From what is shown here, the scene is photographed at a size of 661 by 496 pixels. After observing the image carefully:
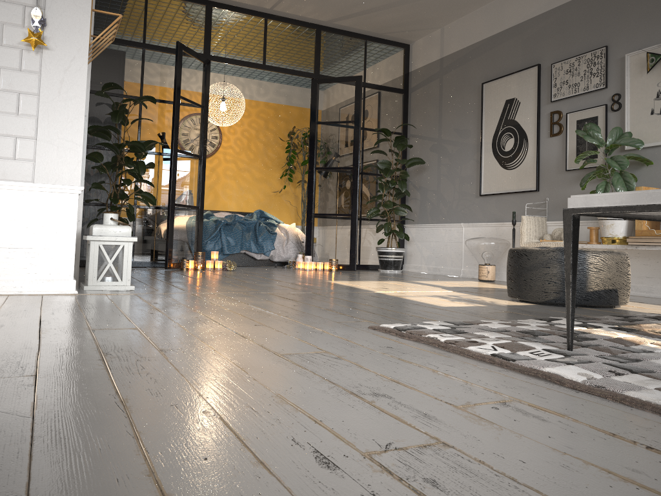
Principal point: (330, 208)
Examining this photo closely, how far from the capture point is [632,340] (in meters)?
2.02

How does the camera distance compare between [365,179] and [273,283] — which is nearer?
[273,283]

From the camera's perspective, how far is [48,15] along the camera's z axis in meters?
3.14

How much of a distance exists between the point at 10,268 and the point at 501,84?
4.84 m

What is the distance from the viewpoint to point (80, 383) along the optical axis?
128cm

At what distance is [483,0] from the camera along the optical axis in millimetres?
6171

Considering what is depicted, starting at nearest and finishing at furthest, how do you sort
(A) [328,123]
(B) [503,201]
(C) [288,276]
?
(C) [288,276] → (B) [503,201] → (A) [328,123]

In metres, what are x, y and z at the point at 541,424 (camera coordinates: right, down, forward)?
(0.40, 0.41, 1.09)

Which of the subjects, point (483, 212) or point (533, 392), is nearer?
point (533, 392)

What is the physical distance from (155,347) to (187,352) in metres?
0.12

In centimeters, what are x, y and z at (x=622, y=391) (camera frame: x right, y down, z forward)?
(67, 42, 130)

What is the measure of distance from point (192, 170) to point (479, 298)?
139 inches

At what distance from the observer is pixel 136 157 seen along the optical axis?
6011 mm

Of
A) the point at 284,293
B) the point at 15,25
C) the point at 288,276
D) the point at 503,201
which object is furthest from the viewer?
the point at 503,201

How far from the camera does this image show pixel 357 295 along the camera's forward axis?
12.0ft

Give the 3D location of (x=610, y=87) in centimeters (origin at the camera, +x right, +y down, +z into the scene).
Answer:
(236, -102, 482)

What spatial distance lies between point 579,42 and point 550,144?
936mm

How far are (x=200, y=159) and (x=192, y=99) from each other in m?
0.64

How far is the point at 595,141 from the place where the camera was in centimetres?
435

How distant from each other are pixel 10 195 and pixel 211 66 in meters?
6.15

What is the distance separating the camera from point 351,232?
263 inches

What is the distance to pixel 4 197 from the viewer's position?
304 cm

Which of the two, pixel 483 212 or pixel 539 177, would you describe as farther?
pixel 483 212
